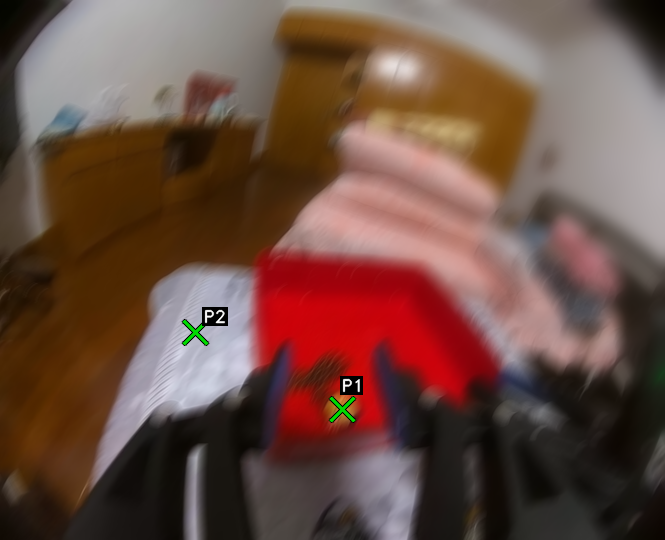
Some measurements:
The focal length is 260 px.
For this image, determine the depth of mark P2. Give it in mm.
251 mm
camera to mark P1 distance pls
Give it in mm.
216 mm
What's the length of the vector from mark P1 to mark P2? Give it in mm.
176 mm
